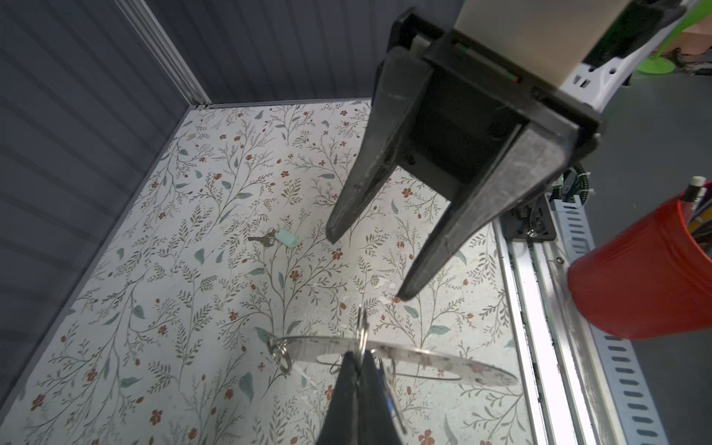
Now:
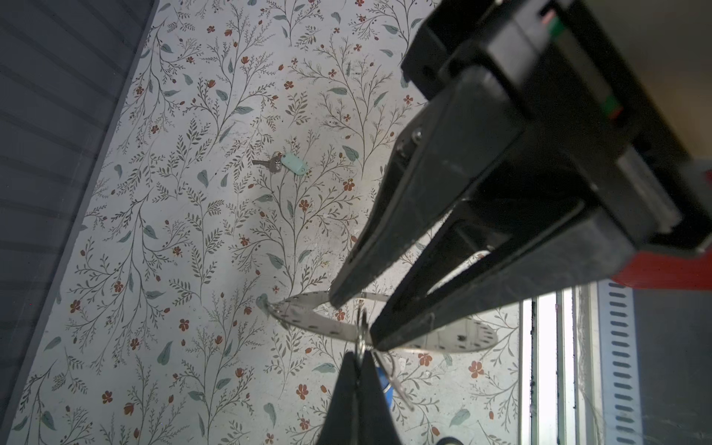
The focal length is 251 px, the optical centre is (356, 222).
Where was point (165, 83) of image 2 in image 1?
[178, 178]
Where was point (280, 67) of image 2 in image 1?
[278, 161]
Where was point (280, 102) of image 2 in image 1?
[277, 187]
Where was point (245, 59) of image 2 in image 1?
[249, 156]
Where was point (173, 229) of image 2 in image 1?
[162, 308]
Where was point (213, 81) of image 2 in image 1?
[219, 174]
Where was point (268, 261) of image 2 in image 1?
[255, 335]
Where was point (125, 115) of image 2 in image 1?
[137, 205]
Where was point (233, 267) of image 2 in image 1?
[218, 345]
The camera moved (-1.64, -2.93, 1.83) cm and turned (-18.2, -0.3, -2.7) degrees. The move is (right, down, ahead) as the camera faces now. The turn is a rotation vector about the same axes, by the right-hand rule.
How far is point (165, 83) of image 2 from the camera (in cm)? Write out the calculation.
In image 1: (178, 178)
Lens distortion: small, but non-square pixels can throw off triangulation
Estimated depth ≈ 47.3 cm
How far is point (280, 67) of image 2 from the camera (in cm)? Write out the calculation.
In image 1: (278, 161)
Lens distortion: small, but non-square pixels can throw off triangulation
Estimated depth ≈ 45.1 cm
